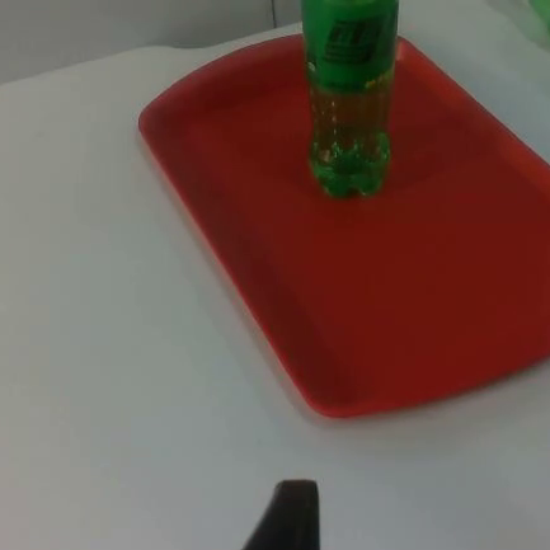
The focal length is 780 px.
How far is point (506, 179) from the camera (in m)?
0.594
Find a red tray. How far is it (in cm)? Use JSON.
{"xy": [410, 295], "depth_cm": 52.1}
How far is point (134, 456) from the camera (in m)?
0.448
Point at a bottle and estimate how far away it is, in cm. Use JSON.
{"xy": [348, 32], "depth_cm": 47.5}
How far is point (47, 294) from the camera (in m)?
0.530
